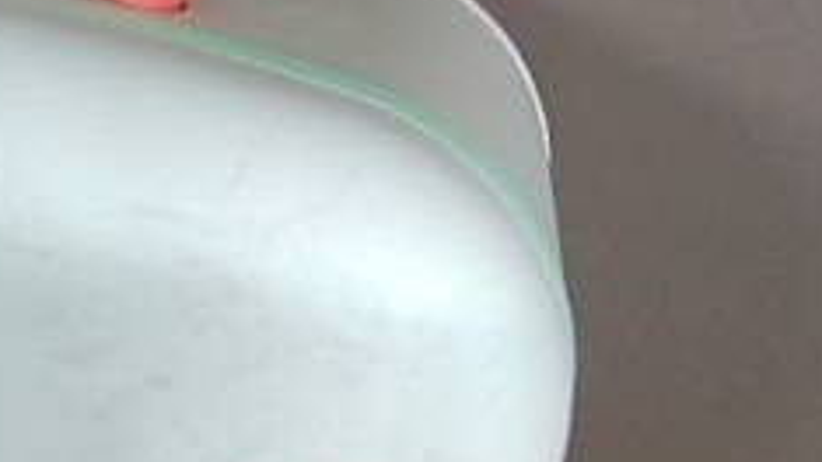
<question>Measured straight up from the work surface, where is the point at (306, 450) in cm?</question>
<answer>18.1 cm</answer>
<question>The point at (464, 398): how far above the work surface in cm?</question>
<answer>17.7 cm</answer>
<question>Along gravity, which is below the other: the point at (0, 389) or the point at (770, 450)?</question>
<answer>the point at (770, 450)</answer>
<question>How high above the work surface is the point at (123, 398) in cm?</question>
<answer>18.2 cm</answer>
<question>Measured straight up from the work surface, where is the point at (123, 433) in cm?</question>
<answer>18.3 cm</answer>
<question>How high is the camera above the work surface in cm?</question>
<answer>37.1 cm</answer>
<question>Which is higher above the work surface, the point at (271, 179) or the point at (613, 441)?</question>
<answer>the point at (271, 179)</answer>
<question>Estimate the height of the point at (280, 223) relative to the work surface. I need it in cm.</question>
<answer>17.7 cm</answer>
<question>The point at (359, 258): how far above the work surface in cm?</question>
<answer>17.6 cm</answer>
